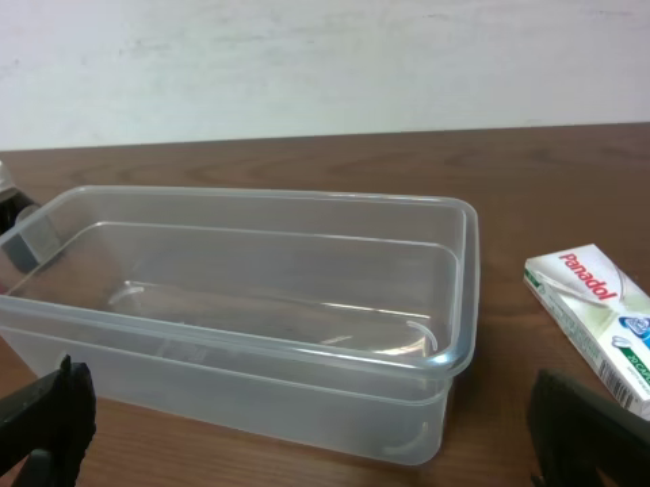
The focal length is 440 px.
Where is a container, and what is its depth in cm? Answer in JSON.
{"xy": [262, 311], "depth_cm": 35.0}
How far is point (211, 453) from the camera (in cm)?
25.9
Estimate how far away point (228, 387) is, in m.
0.233
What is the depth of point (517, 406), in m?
0.255
